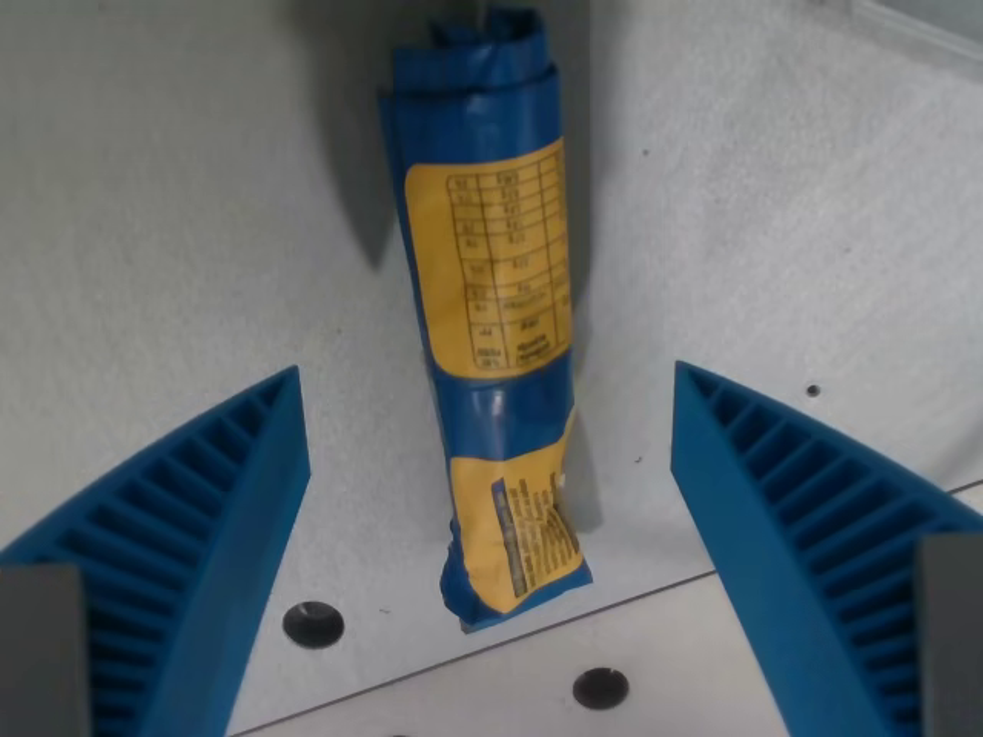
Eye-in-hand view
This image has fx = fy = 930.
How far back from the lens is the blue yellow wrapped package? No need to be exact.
18 centimeters

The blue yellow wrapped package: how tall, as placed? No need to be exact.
3 centimeters

